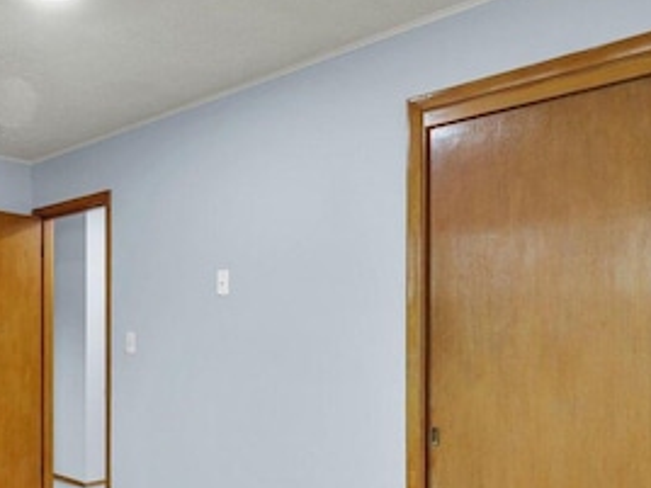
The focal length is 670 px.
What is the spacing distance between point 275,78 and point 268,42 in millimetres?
362

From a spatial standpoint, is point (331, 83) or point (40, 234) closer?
point (331, 83)

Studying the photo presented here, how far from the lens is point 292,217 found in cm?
301

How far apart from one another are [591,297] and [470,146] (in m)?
0.65

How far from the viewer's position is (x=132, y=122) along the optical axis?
3.69 meters

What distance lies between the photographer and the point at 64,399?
200 inches

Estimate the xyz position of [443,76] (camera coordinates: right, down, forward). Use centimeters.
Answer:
(38, -59, 267)

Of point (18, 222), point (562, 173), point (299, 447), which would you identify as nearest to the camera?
point (562, 173)

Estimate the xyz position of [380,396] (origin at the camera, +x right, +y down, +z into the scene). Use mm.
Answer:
(187, 596, 2652)

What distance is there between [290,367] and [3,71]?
1824 mm

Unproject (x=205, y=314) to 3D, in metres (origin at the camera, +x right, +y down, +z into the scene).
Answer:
(-0.61, 0.36, 3.31)

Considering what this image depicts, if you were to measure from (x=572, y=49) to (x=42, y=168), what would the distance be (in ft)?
10.7

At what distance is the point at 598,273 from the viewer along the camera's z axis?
7.61 feet

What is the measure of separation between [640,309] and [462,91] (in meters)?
0.93

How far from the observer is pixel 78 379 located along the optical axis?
16.7 feet

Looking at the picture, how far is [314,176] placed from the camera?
9.69ft

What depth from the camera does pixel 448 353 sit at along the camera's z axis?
2556mm

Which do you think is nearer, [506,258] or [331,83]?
[506,258]

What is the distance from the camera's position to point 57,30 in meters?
2.47

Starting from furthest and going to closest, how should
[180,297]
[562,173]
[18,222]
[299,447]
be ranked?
[18,222]
[180,297]
[299,447]
[562,173]

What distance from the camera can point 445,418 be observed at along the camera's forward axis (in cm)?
253

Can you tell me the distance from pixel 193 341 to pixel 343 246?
102 cm
